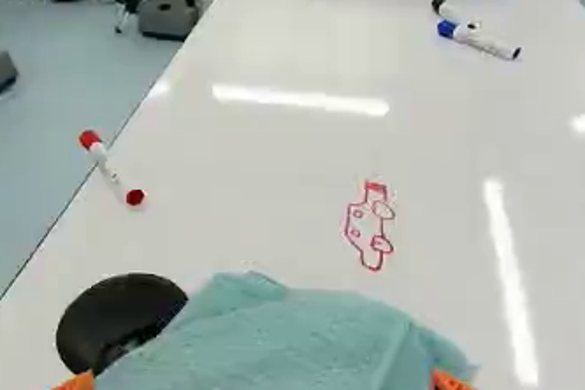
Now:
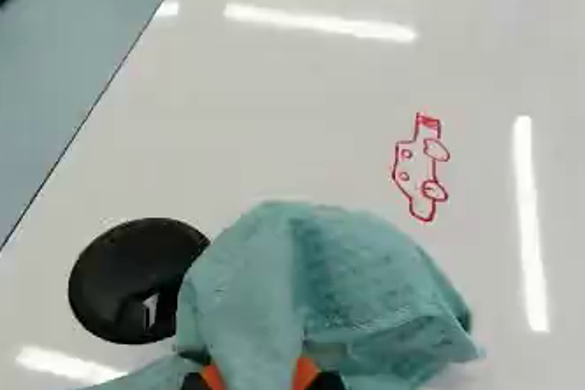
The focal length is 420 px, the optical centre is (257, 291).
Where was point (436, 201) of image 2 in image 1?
[383, 253]
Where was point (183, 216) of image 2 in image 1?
[161, 271]
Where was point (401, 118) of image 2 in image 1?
[352, 184]
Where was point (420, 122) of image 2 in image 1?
[369, 187]
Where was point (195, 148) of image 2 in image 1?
[173, 213]
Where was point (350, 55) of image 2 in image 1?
[309, 133]
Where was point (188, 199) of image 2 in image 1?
[166, 256]
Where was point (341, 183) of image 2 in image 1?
[300, 240]
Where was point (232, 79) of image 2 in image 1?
[207, 155]
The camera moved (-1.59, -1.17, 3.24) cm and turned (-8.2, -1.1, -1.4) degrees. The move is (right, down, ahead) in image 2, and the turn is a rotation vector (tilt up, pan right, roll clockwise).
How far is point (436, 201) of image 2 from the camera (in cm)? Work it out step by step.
In image 1: (383, 253)
Lens distortion: small
With the camera's turn undone = (383, 253) rotated by (8.2, 1.1, 1.4) degrees = (397, 194)
Parallax in x = 397 - 436 = -39 px
Pixels from centre = 397 - 257 = 140 px
Depth = (focal length * move right - pixels from centre * move ahead) / parallax = (420 * (-1.59) - 140 * 3.24) / (-39) = (-667.8 - 453.6) / (-39) = -1121.4 / (-39) = 28.8 cm
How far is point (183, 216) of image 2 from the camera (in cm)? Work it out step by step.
In image 1: (161, 271)
Lens distortion: small
With the camera's turn undone = (161, 271) rotated by (8.2, 1.1, 1.4) degrees = (169, 208)
Parallax in x = 169 - 183 = -14 px
Pixels from centre = 169 - 257 = -88 px
Depth = (focal length * move right - pixels from centre * move ahead) / parallax = (420 * (-1.59) - (-88) * 3.24) / (-14) = (-667.8 - (-285.12)) / (-14) = -382.68 / (-14) = 27.3 cm
